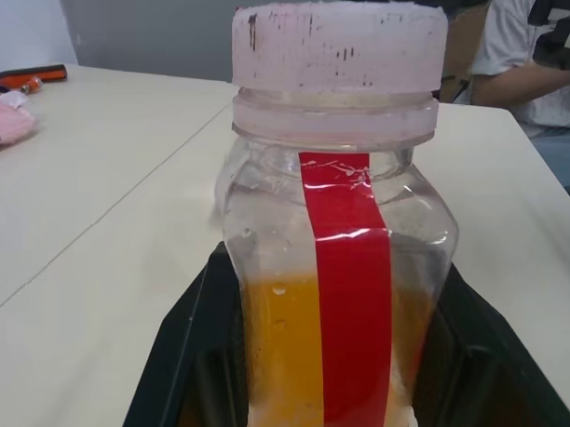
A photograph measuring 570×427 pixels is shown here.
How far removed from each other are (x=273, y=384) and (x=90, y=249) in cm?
24.0

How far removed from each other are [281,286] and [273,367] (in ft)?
0.054

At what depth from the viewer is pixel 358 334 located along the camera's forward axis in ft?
0.202

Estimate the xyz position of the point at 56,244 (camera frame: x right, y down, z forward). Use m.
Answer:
(-0.167, 0.023, 0.267)

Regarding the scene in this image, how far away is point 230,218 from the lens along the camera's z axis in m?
0.071

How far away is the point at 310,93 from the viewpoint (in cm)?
6.1

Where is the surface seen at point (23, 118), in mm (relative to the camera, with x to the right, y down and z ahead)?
(-281, -102, 393)

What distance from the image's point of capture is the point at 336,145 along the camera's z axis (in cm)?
6.3

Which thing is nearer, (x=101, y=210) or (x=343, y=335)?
(x=343, y=335)

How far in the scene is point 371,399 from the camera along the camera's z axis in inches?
2.59

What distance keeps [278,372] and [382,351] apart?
1.9cm

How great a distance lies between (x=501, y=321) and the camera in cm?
6.4

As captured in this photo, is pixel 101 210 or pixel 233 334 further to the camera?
pixel 101 210

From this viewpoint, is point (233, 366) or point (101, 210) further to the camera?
point (101, 210)

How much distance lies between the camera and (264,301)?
63mm

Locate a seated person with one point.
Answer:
[533,61]

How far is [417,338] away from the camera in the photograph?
0.214 ft
